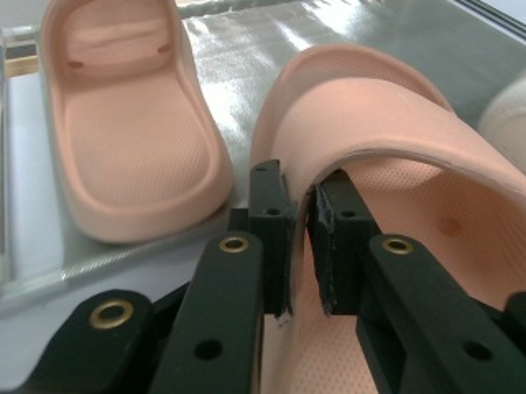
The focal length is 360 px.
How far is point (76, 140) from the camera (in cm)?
19.1
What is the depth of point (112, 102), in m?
0.216
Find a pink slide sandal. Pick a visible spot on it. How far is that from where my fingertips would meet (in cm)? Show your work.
Where the fingertips would meet: pixel (304, 203), depth ~ 11.2 cm
Pink slide sandal: pixel (143, 160), depth ~ 18.1 cm
Forward = object depth - fingertip depth = 18.1 - 11.2 = 6.9 cm
Right of the fingertips ~ -7.5 cm
Down from the fingertips ~ -2.1 cm
Total distance = sqrt(forward**2 + right**2 + down**2) = sqrt(6.9**2 + (-7.5)**2 + (-2.1)**2) = 10.4 cm
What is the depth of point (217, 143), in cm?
19.7
